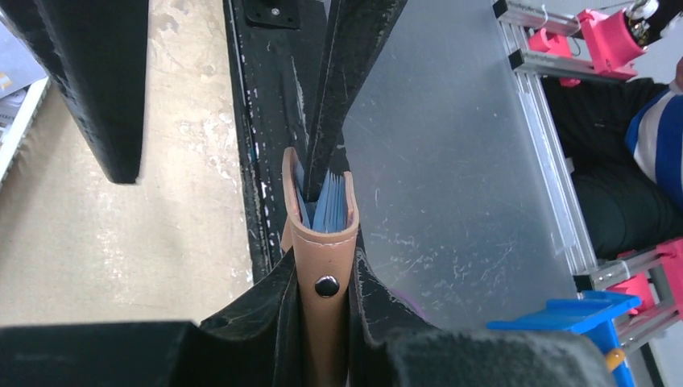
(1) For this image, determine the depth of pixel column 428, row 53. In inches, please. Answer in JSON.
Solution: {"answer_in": 21.8}
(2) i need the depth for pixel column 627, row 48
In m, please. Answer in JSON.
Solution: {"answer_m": 0.740}
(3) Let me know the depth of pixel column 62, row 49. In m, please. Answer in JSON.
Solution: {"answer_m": 0.087}
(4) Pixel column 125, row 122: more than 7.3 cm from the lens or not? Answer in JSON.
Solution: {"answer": true}
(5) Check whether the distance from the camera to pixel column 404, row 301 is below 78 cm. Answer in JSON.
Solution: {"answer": true}
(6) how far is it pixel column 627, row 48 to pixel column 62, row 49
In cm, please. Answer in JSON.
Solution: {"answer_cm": 98.4}
